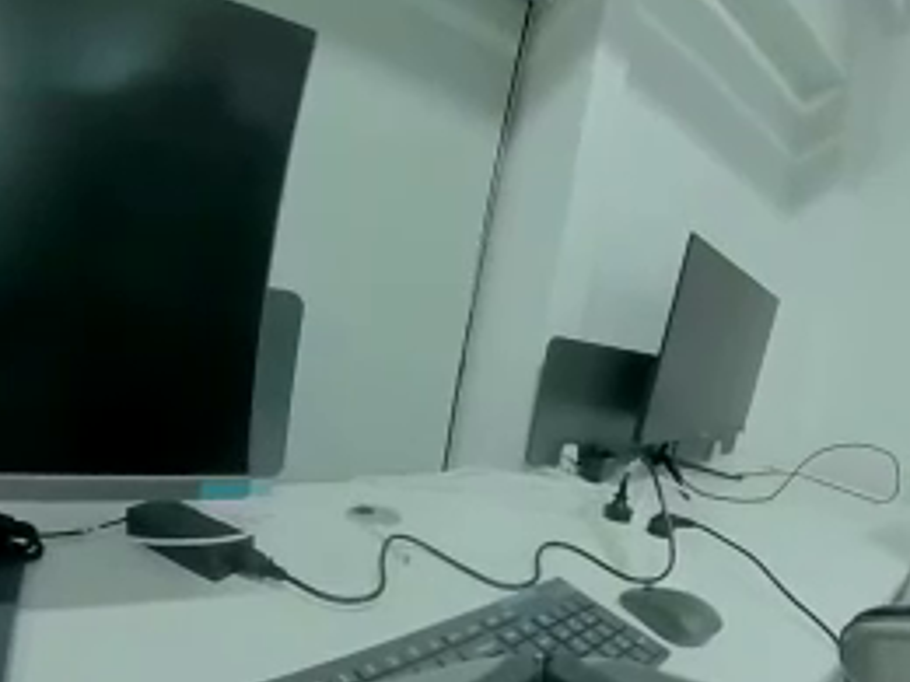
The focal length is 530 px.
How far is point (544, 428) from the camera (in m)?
0.920
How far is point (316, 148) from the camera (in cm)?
81.7
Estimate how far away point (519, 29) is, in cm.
99.5
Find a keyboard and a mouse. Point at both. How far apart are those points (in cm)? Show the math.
Keyboard: at (537, 624), depth ~ 41.7 cm
Mouse: at (677, 617), depth ~ 47.0 cm
Offset across the image ~ 13.5 cm
Depth offset = 47.0 - 41.7 = 5.3 cm
Straight-line distance = sqrt(offset across the image**2 + depth offset**2) = sqrt(13.5**2 + 5.3**2) = 14.5 cm
